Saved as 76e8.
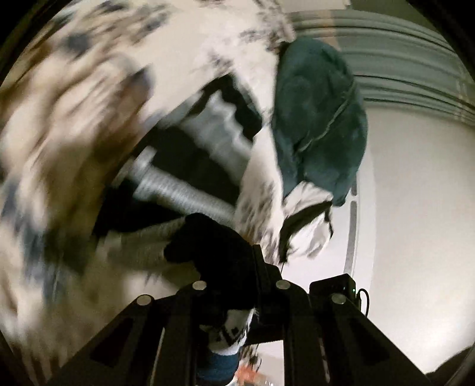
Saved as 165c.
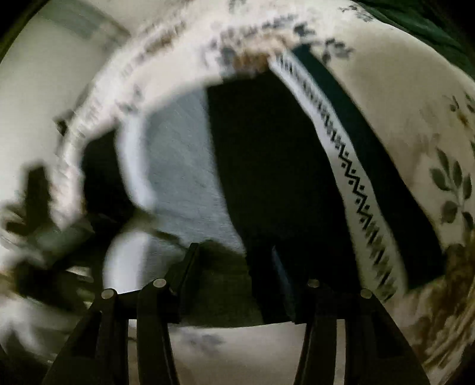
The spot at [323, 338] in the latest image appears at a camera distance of 4.1 cm.
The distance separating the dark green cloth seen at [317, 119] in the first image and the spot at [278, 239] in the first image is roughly 49.0 cm.
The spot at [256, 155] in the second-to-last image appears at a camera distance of 44.4 cm.
